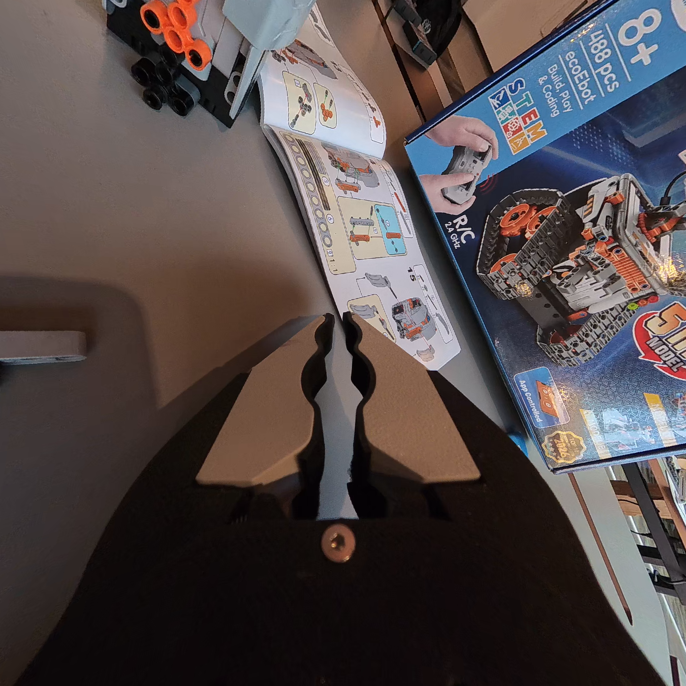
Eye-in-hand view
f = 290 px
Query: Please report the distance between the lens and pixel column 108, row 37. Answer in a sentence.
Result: Relative to the camera, pixel column 108, row 37 sits at a depth of 12.6 cm.
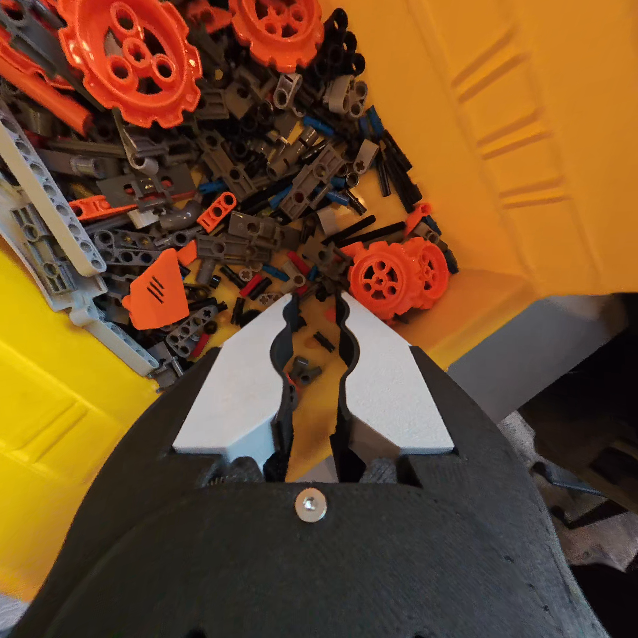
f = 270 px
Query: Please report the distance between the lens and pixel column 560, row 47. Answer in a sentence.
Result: Relative to the camera, pixel column 560, row 47 sits at a depth of 7.2 cm.
